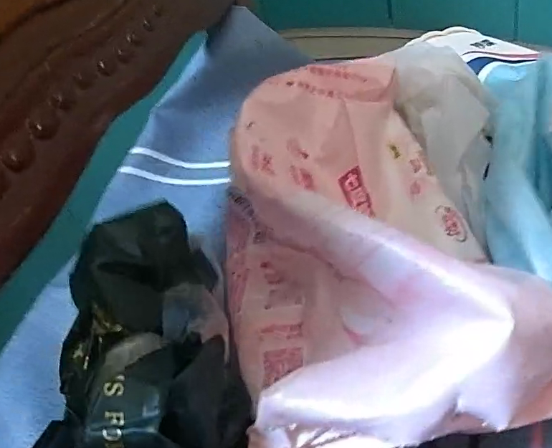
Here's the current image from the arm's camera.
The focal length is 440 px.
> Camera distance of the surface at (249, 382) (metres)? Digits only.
0.100
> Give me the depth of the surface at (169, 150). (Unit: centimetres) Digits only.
23.4
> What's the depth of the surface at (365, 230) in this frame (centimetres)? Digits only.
8.5
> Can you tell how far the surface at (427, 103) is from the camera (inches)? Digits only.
5.1
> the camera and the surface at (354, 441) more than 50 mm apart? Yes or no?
yes
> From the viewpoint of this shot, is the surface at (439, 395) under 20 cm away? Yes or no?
yes
